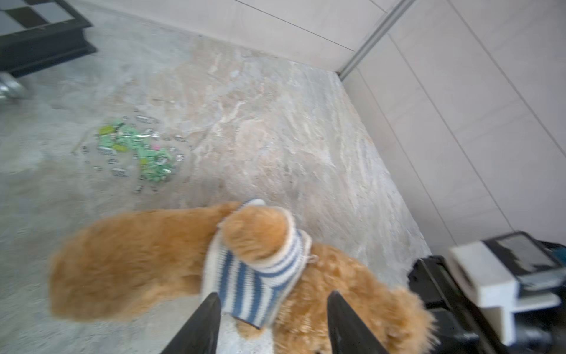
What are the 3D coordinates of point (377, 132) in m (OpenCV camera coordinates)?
(0.374, -0.186, 0.708)

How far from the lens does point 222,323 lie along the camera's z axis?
0.821ft

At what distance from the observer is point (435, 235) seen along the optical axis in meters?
0.623

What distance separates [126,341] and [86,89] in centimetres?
30.3

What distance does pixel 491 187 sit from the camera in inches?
20.33

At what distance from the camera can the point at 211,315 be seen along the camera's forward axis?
7.9cm

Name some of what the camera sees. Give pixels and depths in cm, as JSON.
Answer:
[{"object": "blue-and-white striped knitted sweater", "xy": [254, 275], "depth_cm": 14.0}]

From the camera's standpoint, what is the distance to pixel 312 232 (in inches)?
15.07

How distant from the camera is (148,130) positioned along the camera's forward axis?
11.32 inches

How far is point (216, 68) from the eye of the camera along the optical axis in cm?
41.8

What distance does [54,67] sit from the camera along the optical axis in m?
0.264

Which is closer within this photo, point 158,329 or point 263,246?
point 263,246

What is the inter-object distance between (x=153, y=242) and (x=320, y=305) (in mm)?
132

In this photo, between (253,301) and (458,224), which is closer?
(253,301)

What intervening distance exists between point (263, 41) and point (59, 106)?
0.460 metres

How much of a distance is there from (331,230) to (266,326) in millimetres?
285

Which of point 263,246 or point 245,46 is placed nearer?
point 263,246

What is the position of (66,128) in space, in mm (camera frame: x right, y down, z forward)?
(-256, -70, 245)
